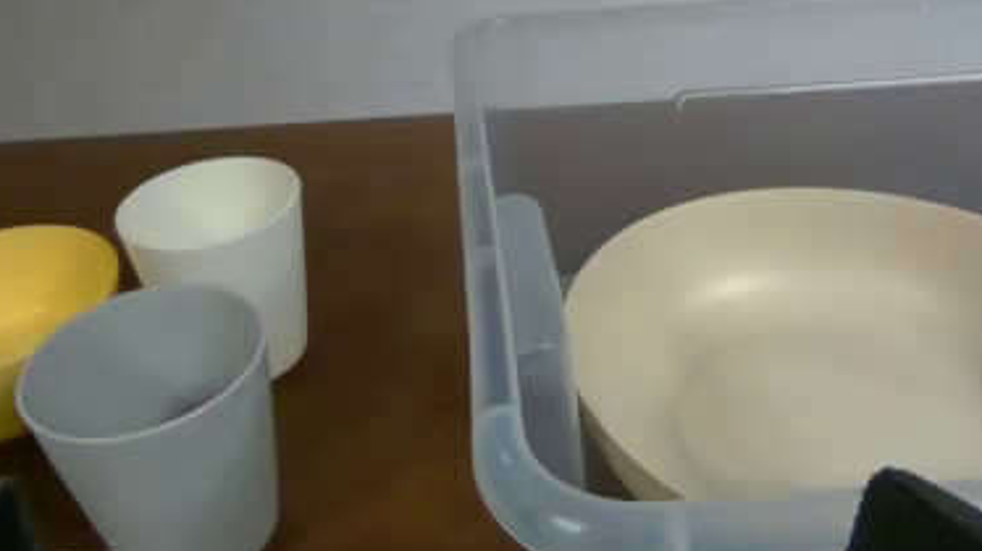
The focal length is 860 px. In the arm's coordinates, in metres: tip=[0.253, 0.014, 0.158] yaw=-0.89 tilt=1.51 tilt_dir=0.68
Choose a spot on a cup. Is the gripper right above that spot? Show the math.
Cup: pixel (143, 387)
Going straight down, the gripper lands: below the image
Offset right in the image: about -0.118 m
Offset up in the image: about 0.165 m
Image right, in the arm's axes = (cos(yaw), sin(yaw)) = (cos(-0.89), sin(-0.89)) = (0.629, -0.777)
Image up, in the arm's axes = (-sin(yaw), cos(yaw)) = (0.777, 0.629)
Move = offset right * image right + offset up * image up = -0.118 * (0.629, -0.777) + 0.165 * (0.777, 0.629) = (0.054, 0.195) m
Goal = tip + move = (0.253, 0.014) + (0.054, 0.195) = (0.307, 0.209) m
Distance to move = sqrt(0.054^2 + 0.195^2) = 0.202 m
Lined up (within 0.02 m)? 0.202 >= 0.02, so no
